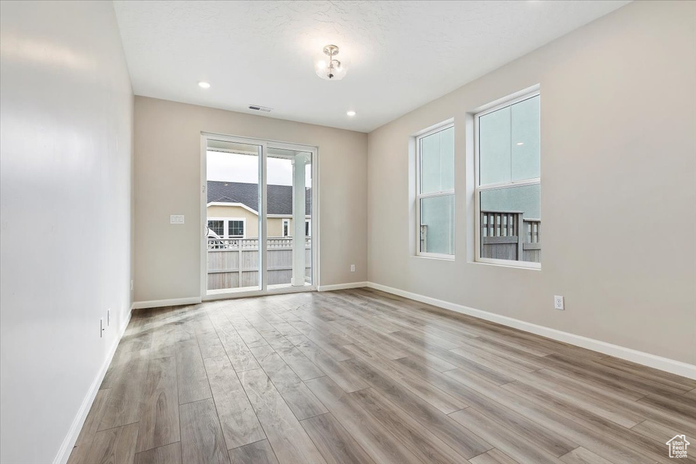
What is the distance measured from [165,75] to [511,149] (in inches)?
156

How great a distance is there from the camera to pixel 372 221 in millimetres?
5695

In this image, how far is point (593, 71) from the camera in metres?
2.68

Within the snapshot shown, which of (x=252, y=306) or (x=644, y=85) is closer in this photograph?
(x=644, y=85)

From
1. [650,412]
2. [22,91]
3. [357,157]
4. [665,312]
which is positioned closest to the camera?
[22,91]

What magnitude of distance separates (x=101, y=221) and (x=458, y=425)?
8.34 feet

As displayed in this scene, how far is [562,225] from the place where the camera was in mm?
2887

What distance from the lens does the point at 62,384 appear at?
1362 mm

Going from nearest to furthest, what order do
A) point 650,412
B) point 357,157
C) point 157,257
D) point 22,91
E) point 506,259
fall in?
point 22,91 → point 650,412 → point 506,259 → point 157,257 → point 357,157

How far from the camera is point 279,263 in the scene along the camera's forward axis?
5.25m

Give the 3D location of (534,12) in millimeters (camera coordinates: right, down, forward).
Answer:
(1501, -1766, 2568)

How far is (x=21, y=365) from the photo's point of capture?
99 cm

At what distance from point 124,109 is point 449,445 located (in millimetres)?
3918

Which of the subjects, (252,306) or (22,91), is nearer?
(22,91)

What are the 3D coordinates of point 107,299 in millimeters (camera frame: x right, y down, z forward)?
(-1780, 497, 2359)

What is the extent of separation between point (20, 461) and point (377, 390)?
158 cm

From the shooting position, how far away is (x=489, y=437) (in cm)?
152

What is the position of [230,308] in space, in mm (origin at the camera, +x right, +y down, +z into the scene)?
(-1539, 1003, 4168)

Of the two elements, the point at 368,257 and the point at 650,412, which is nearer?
the point at 650,412

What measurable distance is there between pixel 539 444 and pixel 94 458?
6.53 ft

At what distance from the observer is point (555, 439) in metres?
1.51

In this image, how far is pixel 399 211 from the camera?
16.4 ft

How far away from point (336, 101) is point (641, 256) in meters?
3.66
